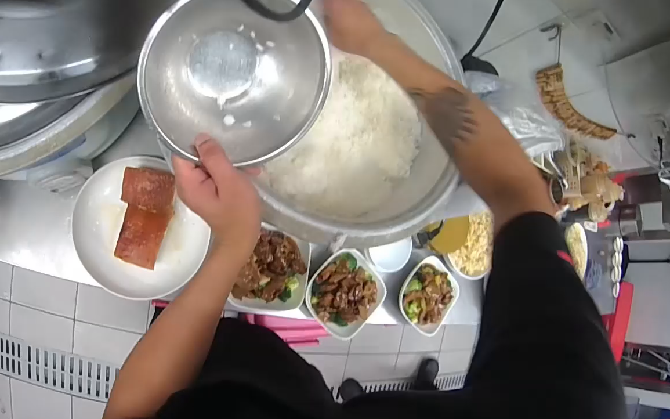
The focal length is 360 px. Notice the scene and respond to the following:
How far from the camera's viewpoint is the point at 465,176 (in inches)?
14.48

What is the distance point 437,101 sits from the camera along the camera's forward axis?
0.379 m

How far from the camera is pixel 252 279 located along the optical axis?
0.579 meters

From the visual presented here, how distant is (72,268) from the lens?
1.691ft

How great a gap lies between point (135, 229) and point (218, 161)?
27.1cm

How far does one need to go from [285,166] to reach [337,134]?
0.450 ft

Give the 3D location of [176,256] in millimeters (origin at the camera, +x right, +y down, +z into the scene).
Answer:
(-268, 83, 568)

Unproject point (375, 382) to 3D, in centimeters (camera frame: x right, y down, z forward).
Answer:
(22.7, 86.1, 165.2)

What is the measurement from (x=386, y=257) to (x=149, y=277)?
441mm

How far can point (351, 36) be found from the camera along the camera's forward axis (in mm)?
432

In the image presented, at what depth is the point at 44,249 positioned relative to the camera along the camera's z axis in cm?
48.1

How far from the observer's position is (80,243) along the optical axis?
45.4 centimetres

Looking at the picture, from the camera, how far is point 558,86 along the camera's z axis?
2.391 ft

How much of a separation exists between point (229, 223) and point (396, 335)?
153.1 cm

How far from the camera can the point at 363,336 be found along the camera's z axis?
160.7cm

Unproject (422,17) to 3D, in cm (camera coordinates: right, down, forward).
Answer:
(15.7, -31.6, 52.8)
